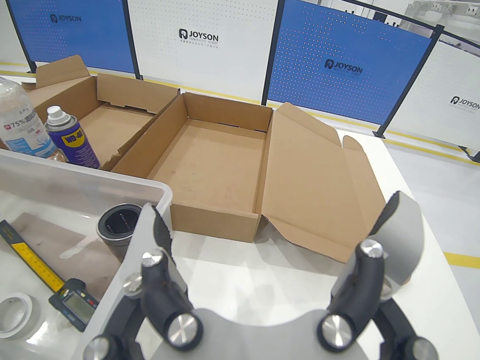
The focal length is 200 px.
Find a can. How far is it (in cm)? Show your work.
Position in the image: (63, 127)
Opposite edges: (57, 146), (84, 132)
Span in pixels = sqrt((84 - 57)**2 + (146 - 132)**2) = 30 px
Actual span ~ 4.3 cm
Distance = focal length * actual span / span in pixels = 200 * 4.3 / 30 = 28.7 cm
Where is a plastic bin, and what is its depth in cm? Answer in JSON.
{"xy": [69, 195], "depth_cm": 26.4}
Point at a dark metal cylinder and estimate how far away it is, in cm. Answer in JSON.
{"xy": [116, 225], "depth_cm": 23.1}
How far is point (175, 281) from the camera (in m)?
0.08
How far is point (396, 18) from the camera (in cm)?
182.9
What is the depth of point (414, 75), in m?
1.96
